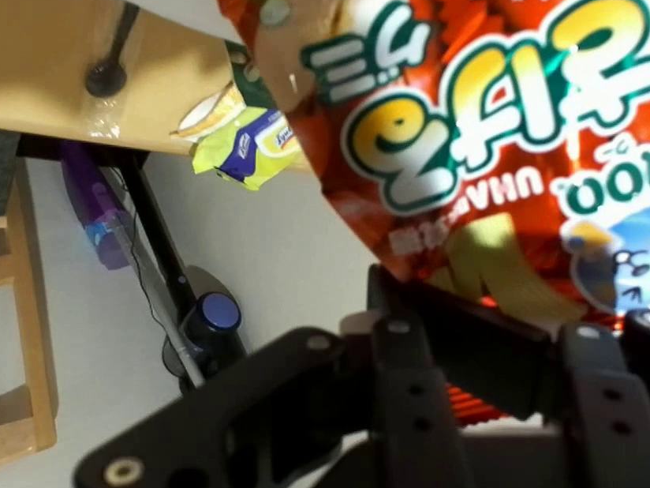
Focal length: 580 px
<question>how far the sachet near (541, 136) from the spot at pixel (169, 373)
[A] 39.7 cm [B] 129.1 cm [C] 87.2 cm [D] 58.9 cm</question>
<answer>B</answer>
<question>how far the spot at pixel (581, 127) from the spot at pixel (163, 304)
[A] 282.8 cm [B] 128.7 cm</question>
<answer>B</answer>
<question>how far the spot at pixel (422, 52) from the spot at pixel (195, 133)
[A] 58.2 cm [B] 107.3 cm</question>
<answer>A</answer>
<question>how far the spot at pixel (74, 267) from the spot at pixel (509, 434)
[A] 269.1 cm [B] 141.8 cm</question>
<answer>B</answer>
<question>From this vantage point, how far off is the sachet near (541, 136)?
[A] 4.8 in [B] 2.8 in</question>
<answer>A</answer>
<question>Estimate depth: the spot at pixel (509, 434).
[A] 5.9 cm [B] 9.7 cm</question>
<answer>B</answer>
